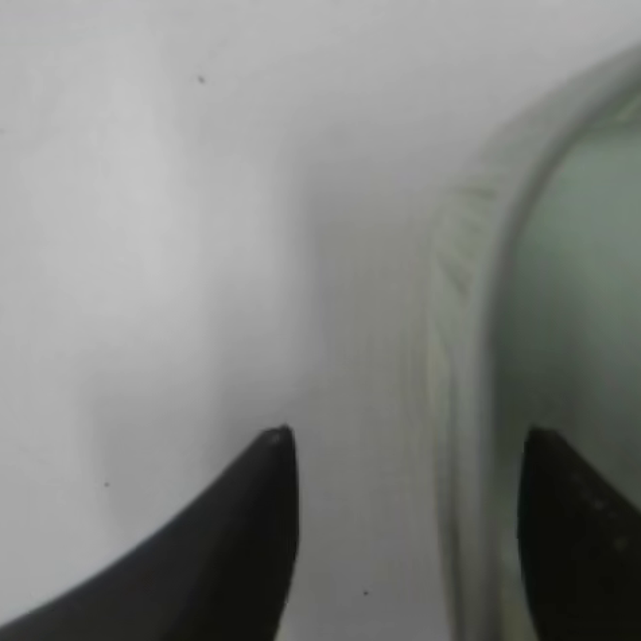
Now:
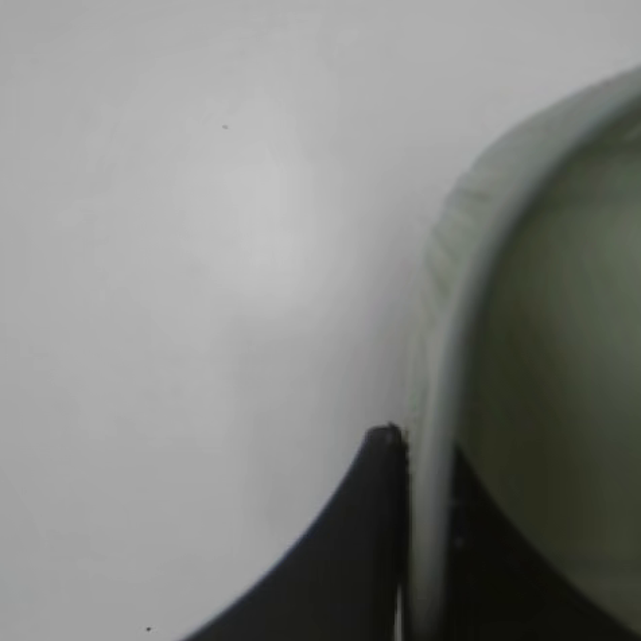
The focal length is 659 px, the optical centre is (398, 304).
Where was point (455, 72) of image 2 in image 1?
[589, 33]
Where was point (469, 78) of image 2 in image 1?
[608, 46]
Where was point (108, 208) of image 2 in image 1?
[9, 215]
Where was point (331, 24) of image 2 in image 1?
out of view
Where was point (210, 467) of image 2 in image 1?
hidden
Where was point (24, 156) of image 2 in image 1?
out of view
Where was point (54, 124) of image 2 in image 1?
out of view
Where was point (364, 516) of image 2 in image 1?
on the gripper
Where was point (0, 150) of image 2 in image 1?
out of view
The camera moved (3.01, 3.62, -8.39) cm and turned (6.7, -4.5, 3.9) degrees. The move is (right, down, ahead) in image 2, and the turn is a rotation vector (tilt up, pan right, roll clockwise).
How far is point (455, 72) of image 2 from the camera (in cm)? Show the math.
Same point in image 1: (589, 33)
Lens distortion: small
Without the rotation = (589, 33) rotated by (-6.7, 4.5, -3.9) degrees = (621, 100)
Disparity in x = 621 - 455 = 166 px
Pixels from centre = 621 - 398 = 223 px
Depth = (focal length * move right - pixels from centre * move ahead) / disparity = (659 * 3.01 - 223 * (-8.39)) / 166 = (1983.59 - (-1870.97)) / 166 = 3854.56 / 166 = 23.2 cm
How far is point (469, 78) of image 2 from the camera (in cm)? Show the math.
Same point in image 1: (608, 46)
Lens distortion: small
Without the rotation = (608, 46) rotated by (-6.7, 4.5, -3.9) degrees = (642, 111)
Disparity in x = 642 - 469 = 173 px
Pixels from centre = 642 - 398 = 244 px
Depth = (focal length * move right - pixels from centre * move ahead) / disparity = (659 * 3.01 - 244 * (-8.39)) / 173 = (1983.59 - (-2047.16)) / 173 = 4030.75 / 173 = 23.3 cm
